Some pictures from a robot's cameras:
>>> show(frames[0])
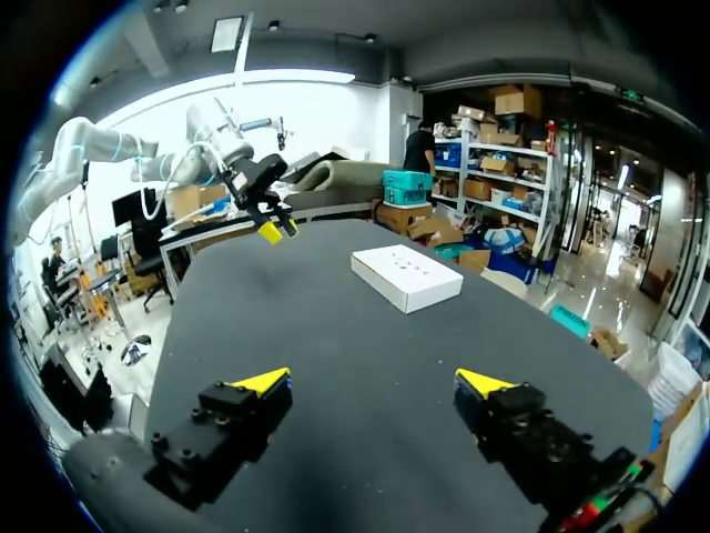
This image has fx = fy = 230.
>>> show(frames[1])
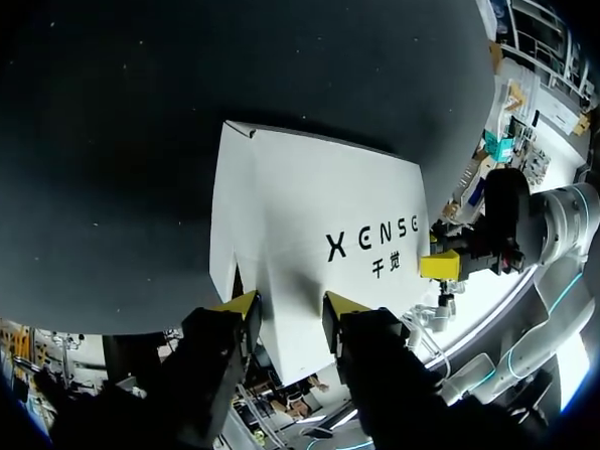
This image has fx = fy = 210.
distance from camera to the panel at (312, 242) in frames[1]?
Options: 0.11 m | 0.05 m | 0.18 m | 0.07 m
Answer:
0.11 m
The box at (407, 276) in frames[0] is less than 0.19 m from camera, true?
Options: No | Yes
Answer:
No
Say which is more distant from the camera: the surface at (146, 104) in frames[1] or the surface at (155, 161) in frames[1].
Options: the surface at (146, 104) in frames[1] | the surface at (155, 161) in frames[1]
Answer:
the surface at (155, 161) in frames[1]
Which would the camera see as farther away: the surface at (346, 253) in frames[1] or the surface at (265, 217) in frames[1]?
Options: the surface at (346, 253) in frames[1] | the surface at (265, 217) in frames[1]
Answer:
the surface at (346, 253) in frames[1]
